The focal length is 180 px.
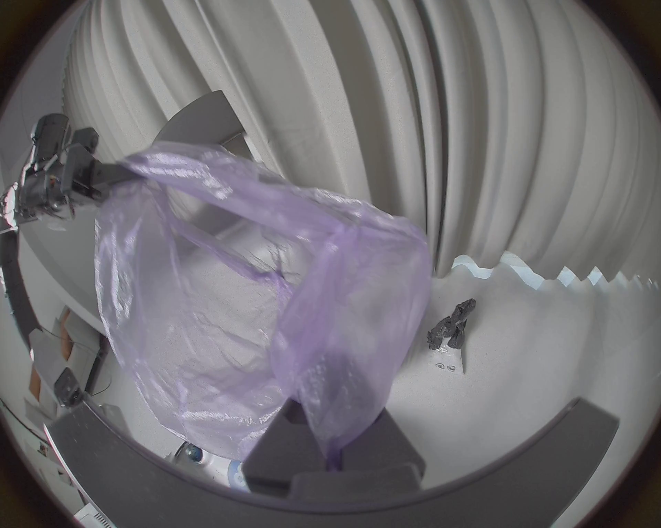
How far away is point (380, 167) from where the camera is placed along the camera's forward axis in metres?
0.40

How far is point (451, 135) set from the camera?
24.9 cm

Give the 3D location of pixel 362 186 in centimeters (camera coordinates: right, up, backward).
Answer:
(8.0, 19.6, -42.1)

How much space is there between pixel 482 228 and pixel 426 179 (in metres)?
0.28

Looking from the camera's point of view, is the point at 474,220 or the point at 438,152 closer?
the point at 438,152

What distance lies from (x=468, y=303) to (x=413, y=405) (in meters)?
0.29

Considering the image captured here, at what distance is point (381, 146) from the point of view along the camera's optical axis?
0.37 meters

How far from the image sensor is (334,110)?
0.32 metres

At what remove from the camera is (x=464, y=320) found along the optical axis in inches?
12.79

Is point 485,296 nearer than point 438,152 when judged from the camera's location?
No

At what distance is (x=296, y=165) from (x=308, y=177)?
0.163 ft

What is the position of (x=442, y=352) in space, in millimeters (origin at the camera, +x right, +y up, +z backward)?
(280, -219, -375)

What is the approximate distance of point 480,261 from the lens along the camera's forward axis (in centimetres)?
49.4

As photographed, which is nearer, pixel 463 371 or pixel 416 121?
pixel 416 121

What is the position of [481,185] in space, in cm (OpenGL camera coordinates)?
(40.6, 21.4, -36.6)

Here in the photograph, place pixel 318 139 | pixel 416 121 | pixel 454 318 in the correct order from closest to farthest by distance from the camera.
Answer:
pixel 416 121 < pixel 454 318 < pixel 318 139

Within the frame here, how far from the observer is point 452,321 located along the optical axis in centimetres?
34.9

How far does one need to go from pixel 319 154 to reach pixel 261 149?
22.6 centimetres

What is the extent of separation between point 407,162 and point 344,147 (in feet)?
0.51

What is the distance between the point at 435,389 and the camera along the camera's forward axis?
1.197ft

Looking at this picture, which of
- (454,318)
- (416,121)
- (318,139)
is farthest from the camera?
(318,139)

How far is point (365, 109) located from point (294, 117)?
0.18 m

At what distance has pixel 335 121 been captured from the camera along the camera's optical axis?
0.34 metres
